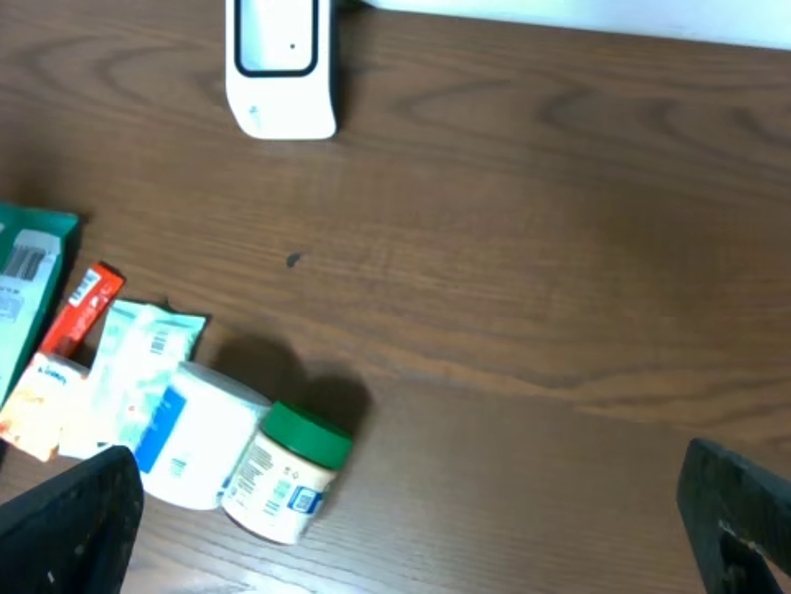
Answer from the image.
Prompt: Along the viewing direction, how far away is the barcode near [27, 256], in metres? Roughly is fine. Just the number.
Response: 0.47

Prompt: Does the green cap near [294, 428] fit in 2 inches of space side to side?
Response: Yes.

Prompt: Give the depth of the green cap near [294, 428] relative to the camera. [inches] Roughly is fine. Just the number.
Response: 15

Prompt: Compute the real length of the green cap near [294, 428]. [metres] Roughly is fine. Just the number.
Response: 0.06

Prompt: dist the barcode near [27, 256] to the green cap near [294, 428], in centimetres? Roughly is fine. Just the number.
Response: 31

